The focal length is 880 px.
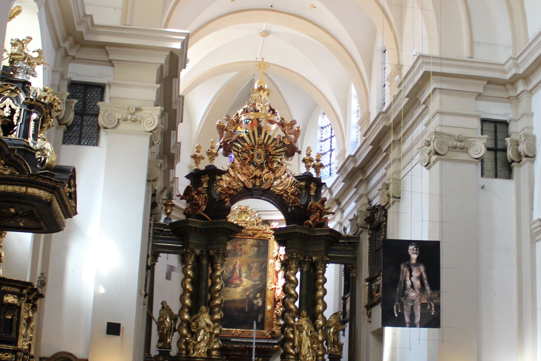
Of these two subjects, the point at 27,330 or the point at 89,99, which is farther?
the point at 89,99

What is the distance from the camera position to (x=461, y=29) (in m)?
17.6

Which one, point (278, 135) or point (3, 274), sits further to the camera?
point (278, 135)

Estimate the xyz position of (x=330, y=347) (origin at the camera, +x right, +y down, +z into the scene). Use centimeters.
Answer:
(149, 412, 2152)

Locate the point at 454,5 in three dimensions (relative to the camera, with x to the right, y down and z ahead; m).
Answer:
(3.75, -3.56, 17.77)

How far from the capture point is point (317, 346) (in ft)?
68.9

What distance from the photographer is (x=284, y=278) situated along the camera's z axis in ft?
71.8

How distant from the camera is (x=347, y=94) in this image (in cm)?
2716

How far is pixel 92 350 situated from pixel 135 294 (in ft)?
3.77

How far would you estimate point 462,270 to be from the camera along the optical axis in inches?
633

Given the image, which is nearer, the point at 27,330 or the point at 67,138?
the point at 27,330

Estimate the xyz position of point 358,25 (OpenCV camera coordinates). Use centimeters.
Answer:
(239, -418, 2376)

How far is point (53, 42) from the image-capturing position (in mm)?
15187

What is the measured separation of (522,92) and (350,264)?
7329 mm

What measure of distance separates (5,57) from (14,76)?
147 cm

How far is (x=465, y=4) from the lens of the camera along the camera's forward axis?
17624 millimetres

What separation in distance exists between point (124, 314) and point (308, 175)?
8.83 m

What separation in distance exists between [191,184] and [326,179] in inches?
333

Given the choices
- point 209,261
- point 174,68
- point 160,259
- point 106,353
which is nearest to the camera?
point 106,353

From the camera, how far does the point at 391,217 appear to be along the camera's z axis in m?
19.6

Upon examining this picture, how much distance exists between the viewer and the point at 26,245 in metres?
12.5

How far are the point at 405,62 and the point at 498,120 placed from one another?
339 cm

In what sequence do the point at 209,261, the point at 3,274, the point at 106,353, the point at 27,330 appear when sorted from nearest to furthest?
the point at 27,330
the point at 3,274
the point at 106,353
the point at 209,261
